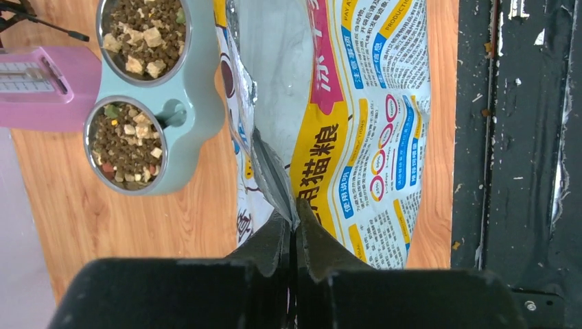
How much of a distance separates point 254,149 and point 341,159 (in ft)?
0.215

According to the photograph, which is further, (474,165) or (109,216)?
(109,216)

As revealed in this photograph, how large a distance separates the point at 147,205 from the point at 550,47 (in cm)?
55.4

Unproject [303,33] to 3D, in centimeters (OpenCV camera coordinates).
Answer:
(0.3, -5.3, 11.7)

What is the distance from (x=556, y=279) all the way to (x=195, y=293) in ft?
1.483

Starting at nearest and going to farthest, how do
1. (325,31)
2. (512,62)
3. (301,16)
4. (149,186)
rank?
(301,16), (325,31), (512,62), (149,186)

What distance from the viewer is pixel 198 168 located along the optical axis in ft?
1.420

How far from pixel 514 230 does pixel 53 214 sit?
717 millimetres

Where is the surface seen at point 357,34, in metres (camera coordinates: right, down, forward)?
(0.033, -0.073, 0.161)

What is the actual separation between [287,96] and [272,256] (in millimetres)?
65

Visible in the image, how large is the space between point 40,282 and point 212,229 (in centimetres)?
39.1

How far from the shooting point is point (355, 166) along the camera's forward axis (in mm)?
175

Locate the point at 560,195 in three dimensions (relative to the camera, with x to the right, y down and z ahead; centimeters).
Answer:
(28.8, 3.1, 32.0)

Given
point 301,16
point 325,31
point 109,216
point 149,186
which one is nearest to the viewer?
point 301,16

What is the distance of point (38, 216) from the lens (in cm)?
53.9

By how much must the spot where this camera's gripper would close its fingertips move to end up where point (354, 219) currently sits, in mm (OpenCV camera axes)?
(37, 15, 32)

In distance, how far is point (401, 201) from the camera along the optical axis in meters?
0.225

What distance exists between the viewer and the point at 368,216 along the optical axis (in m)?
0.192

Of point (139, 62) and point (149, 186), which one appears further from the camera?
point (149, 186)

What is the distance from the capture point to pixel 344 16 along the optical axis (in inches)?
5.97

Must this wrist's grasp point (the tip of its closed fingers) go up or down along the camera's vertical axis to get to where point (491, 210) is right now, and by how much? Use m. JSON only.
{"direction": "down", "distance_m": 0.033}

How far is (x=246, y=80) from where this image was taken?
10.3cm

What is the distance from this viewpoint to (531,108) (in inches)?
12.30

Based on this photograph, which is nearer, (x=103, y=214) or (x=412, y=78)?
(x=412, y=78)

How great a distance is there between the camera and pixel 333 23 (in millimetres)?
146

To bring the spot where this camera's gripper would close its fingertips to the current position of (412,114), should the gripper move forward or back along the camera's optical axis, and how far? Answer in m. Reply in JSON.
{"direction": "forward", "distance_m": 0.068}

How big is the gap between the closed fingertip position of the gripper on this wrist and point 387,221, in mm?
89
